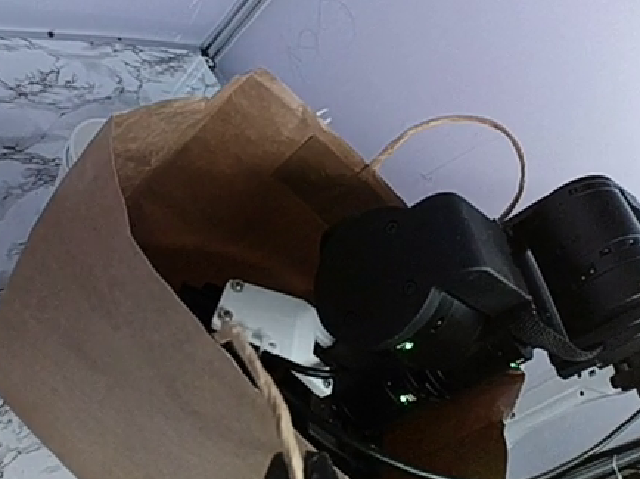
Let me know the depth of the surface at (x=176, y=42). roughly 32.8 inches
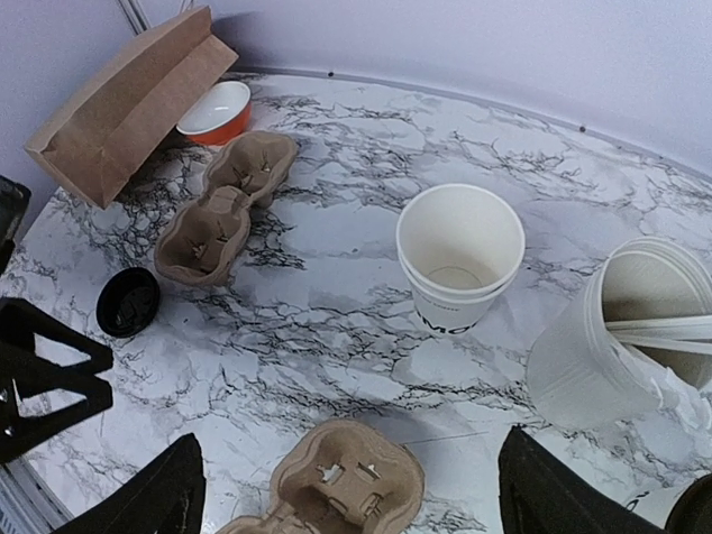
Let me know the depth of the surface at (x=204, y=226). roughly 16.8 inches
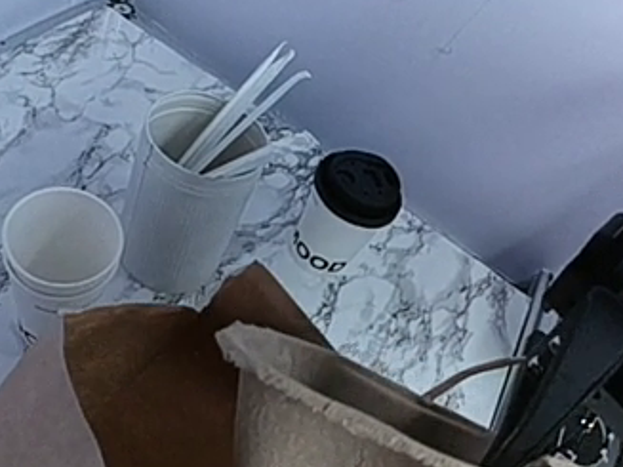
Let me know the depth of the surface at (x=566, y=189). roughly 29.5 inches
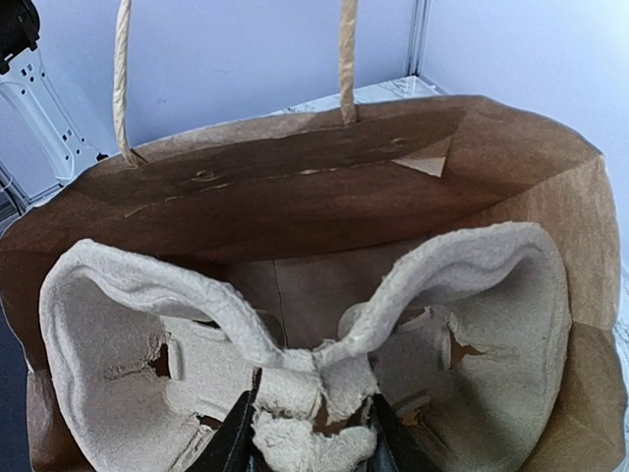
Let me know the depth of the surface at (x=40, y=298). roughly 3.6 inches
